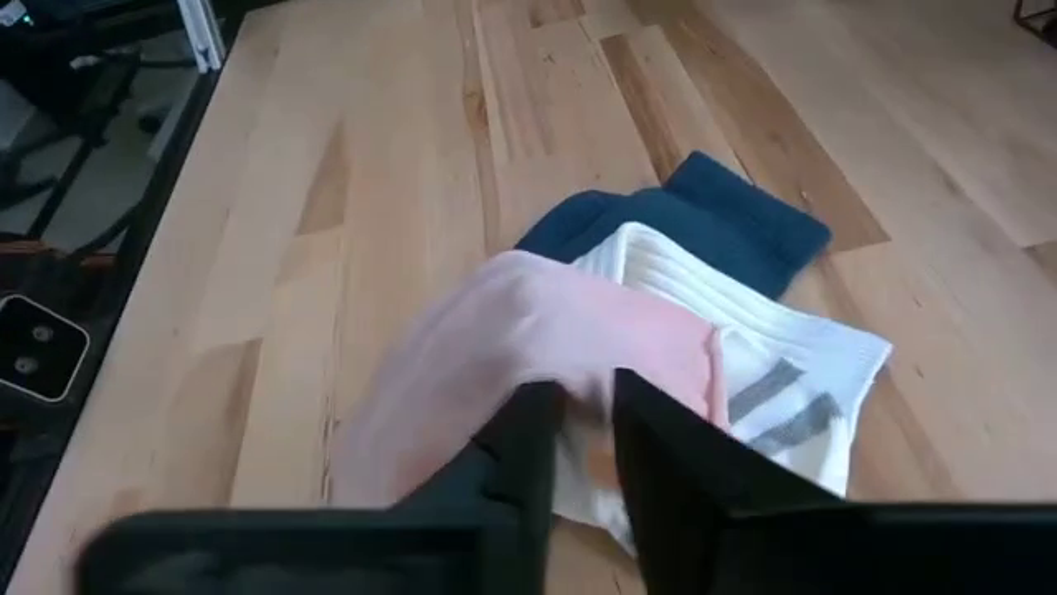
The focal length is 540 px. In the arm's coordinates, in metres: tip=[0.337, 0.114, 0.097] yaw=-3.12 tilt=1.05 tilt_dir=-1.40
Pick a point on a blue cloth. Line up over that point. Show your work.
Blue cloth: pixel (719, 209)
Where the gripper would land: (639, 532)
Gap right in the picture ≈ 0.056 m
Gap up in the picture ≈ 0.143 m
Picture right, in the arm's axes = (cos(yaw), sin(yaw)) = (cos(-3.12), sin(-3.12)) = (-1.000, -0.022)
Picture up, in the arm's axes = (-sin(yaw), cos(yaw)) = (0.022, -1.000)
Move = gap right × picture right + gap up × picture up = 0.056 × (-1.000, -0.022) + 0.143 × (0.022, -1.000) = (-0.053, -0.144) m
New position = tip + move = (0.337, 0.114) + (-0.053, -0.144) = (0.284, -0.030) m
Length of the move = √((-0.053)² + (-0.144)²) = 0.153 m
Already lined up (within 0.02 m)? 0.153 ≥ 0.02, so no
